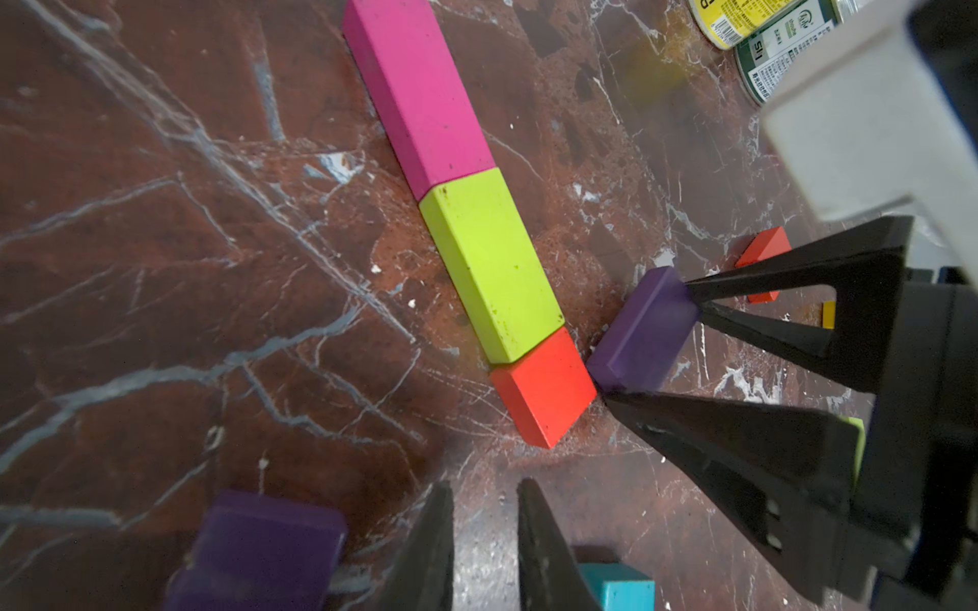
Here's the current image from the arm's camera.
the red block at column 546, row 389 how wide

About 3.3 cm

What depth would a depth sensor at the camera report for the red block at column 546, row 389?

About 12.0 cm

Give me the range from the camera to the purple block at column 642, row 331.

About 14.6 cm

